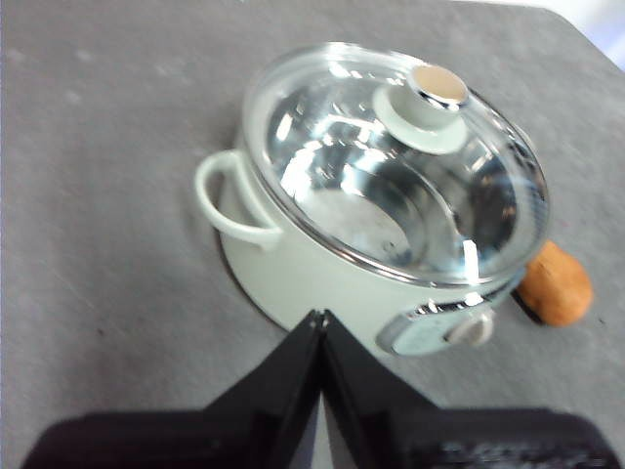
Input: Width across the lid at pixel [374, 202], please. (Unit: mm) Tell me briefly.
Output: The lid at pixel [374, 202] is approximately 138 millimetres in width.
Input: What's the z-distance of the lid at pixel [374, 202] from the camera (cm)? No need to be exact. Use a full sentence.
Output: The range from the camera to the lid at pixel [374, 202] is 45 centimetres.
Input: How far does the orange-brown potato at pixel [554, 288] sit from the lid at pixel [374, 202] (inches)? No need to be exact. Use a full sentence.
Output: The Euclidean distance from the lid at pixel [374, 202] to the orange-brown potato at pixel [554, 288] measures 7 inches.
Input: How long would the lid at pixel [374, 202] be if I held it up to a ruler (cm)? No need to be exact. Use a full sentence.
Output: The length of the lid at pixel [374, 202] is about 23 centimetres.
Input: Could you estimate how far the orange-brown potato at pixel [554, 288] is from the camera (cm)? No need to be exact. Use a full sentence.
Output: The range from the camera to the orange-brown potato at pixel [554, 288] is 42 centimetres.
